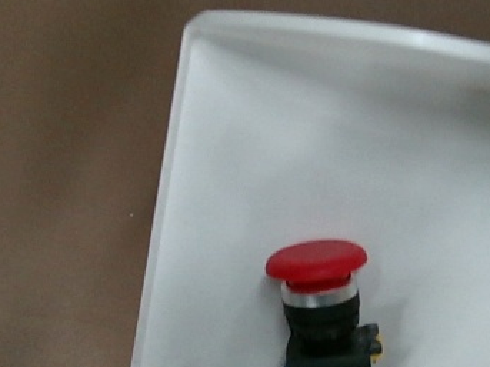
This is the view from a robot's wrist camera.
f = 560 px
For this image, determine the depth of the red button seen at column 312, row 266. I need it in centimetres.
Around 26.8 centimetres.
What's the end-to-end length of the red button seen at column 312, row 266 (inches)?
Around 1.9 inches.
